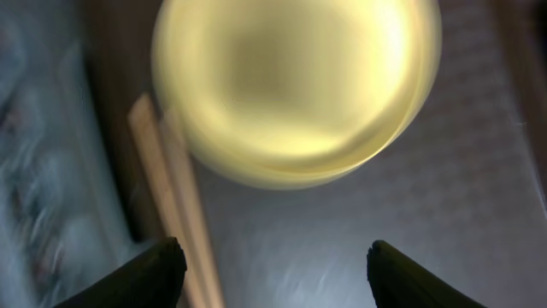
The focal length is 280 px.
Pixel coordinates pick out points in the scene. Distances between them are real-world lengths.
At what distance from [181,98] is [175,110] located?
0.01 meters

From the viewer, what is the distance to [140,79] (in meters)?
0.22

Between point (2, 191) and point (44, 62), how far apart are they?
109 mm

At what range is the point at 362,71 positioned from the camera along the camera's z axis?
0.20 metres

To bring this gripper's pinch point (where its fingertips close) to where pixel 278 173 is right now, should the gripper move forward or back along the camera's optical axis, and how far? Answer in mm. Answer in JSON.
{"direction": "forward", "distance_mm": 115}

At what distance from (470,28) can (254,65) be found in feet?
0.53

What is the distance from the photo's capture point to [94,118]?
0.712 ft

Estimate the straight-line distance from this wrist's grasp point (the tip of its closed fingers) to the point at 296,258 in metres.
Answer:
0.13

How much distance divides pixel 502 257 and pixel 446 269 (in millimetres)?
41

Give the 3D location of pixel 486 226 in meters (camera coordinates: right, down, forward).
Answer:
(0.156, 0.053, 0.203)

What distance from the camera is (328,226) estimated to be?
0.21 m

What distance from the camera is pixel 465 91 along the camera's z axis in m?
0.20

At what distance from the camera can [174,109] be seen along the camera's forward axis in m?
0.22

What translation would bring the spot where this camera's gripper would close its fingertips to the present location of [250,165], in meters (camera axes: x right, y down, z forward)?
(-0.018, -0.025, 0.117)

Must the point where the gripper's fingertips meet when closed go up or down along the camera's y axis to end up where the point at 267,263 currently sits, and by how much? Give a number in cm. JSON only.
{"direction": "down", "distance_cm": 5.0}

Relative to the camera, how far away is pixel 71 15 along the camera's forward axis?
0.21 metres

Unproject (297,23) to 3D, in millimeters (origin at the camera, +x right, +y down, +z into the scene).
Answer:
(17, -98, 208)

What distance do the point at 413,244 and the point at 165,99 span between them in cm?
21.9

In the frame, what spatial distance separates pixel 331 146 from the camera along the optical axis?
20.7 cm

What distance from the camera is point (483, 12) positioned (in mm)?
198

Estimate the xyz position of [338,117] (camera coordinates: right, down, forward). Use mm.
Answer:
(46, -27, 207)

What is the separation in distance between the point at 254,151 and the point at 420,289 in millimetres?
161
